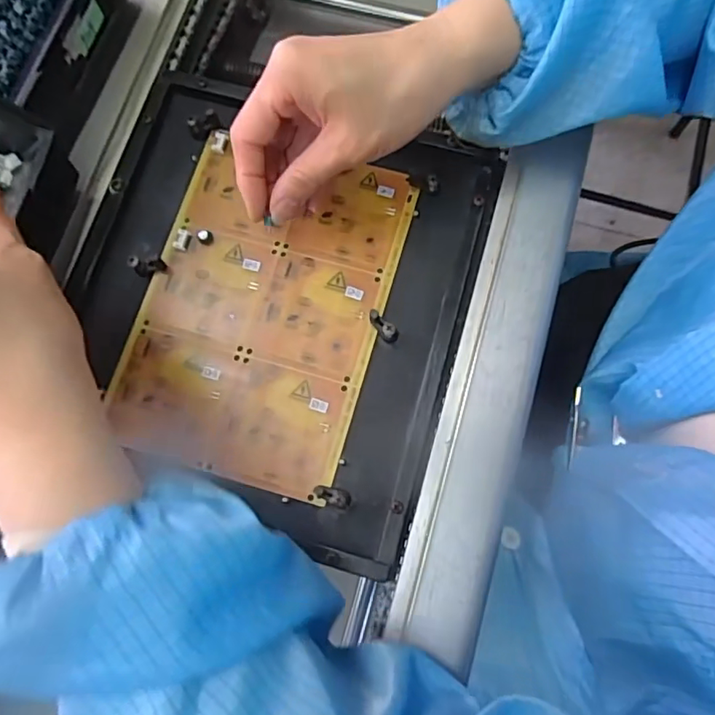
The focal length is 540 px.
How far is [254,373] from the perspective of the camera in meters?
0.322

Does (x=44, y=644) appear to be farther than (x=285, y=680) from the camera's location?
No

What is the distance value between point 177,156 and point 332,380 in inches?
7.24

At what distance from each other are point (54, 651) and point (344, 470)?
0.171 metres

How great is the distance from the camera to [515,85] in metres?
0.284

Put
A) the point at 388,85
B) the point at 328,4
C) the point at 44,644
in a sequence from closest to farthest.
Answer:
the point at 44,644
the point at 388,85
the point at 328,4

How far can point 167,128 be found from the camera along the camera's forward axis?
365 millimetres

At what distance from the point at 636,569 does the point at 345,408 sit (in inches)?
6.51

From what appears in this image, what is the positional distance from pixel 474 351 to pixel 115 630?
0.225 m

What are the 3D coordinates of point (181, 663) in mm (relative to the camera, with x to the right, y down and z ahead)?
(-56, 97, 169)

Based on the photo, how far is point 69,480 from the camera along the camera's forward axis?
181 mm

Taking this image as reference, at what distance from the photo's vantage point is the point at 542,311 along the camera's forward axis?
317 mm

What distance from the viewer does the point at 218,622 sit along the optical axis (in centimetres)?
17.6

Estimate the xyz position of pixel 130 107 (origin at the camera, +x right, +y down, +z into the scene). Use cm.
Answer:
(-15.2, -16.7, 37.0)

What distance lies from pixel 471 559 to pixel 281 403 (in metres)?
0.136

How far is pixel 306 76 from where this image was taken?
26.3cm

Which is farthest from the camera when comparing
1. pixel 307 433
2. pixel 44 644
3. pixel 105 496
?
pixel 307 433

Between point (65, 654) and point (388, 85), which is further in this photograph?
point (388, 85)

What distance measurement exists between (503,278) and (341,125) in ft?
0.419

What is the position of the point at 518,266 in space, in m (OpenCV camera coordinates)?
(0.096, -0.054, 0.325)

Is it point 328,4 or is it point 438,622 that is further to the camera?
point 328,4

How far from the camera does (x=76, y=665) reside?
16.0cm

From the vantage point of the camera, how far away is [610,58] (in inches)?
10.77
